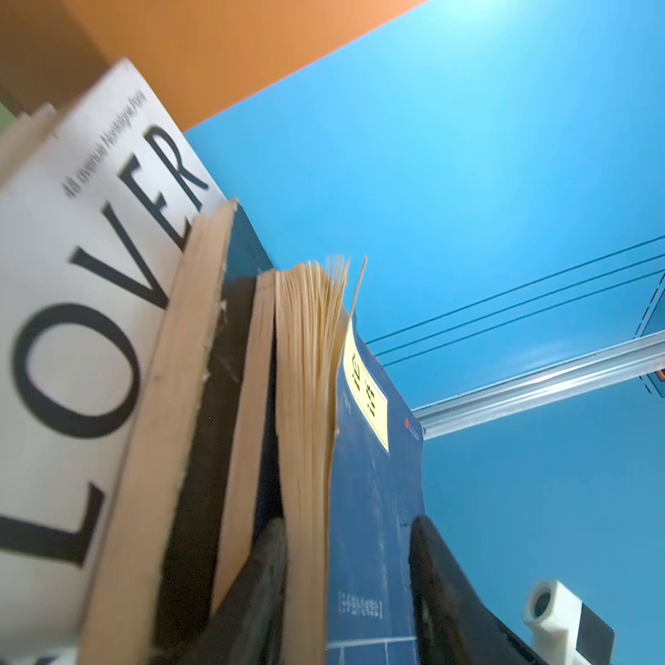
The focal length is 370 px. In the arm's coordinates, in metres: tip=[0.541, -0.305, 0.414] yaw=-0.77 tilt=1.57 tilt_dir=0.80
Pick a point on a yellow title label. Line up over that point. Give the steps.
Yellow title label: pixel (377, 419)
Where the gripper would land: (323, 548)
Offset right in the picture ≈ 0.035 m
Offset up in the picture ≈ 0.084 m
Picture right, in the arm's axes = (cos(yaw), sin(yaw)) = (cos(-0.77), sin(-0.77)) = (0.718, -0.696)
Picture up, in the arm's axes = (-sin(yaw), cos(yaw)) = (0.696, 0.718)
Move = offset right × picture right + offset up × picture up = 0.035 × (0.718, -0.696) + 0.084 × (0.696, 0.718) = (0.084, 0.036) m
Goal = tip + move = (0.541, -0.305) + (0.084, 0.036) = (0.625, -0.269) m
Distance to move = √(0.084² + 0.036²) = 0.091 m
Lined up before the move (within 0.02 m)? 0.091 ≥ 0.02, so no
